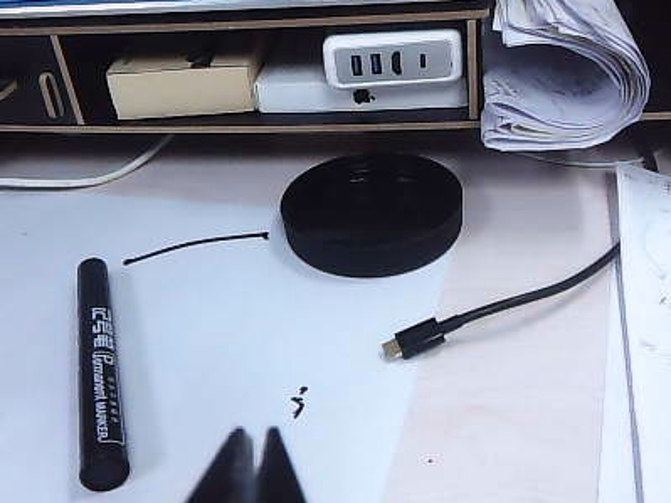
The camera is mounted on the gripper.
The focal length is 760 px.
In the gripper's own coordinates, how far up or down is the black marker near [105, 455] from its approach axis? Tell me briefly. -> It's 16.7 centimetres down in the gripper's frame.
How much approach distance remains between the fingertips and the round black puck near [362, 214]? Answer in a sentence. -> The gripper's remaining advance to be level with the round black puck near [362, 214] is 27.2 centimetres.
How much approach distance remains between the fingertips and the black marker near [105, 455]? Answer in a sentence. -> The gripper's remaining advance to be level with the black marker near [105, 455] is 11.8 centimetres.
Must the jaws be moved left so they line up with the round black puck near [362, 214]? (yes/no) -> No
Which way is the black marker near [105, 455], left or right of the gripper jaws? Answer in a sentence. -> The lateral correction needed for the black marker near [105, 455] is to the left.
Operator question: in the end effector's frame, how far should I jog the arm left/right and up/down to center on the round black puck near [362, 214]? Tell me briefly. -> You'd move 2.0 centimetres to the right and 17.0 centimetres down.
